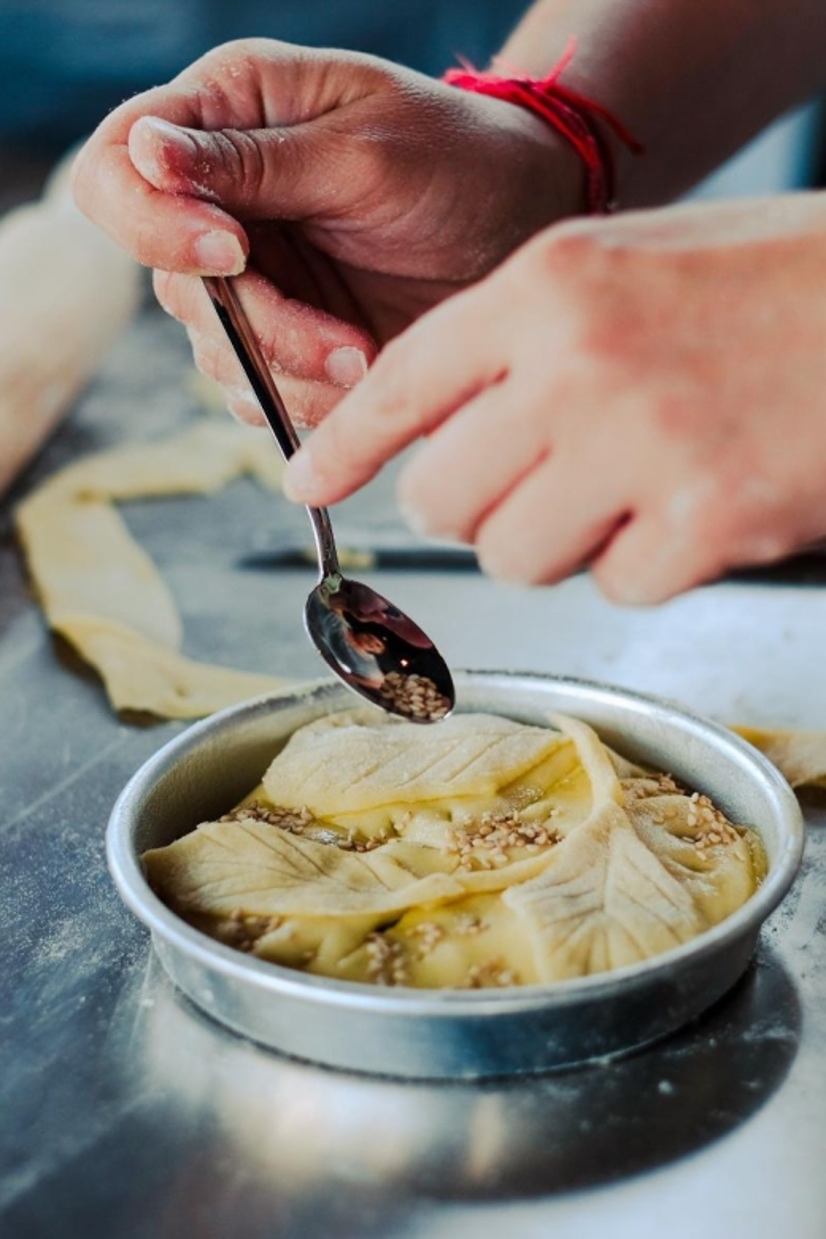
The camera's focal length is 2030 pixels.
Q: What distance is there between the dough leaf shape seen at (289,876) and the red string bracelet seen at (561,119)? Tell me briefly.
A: Somewhere around 27.4 cm.
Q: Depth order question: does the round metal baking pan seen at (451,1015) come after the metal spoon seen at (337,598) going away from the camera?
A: no
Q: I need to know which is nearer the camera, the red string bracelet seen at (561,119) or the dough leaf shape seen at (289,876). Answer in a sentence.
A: The dough leaf shape is in front.
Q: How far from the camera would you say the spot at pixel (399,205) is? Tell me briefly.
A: 56.4 cm from the camera.
